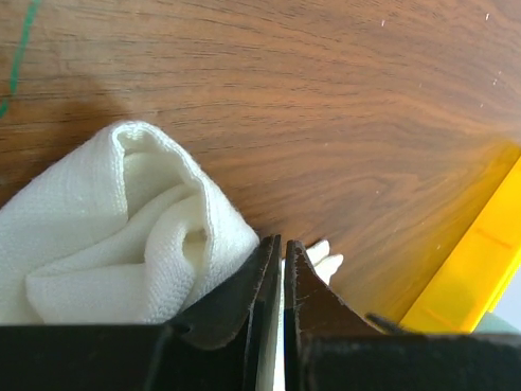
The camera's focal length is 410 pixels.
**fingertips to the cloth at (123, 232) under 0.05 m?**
no

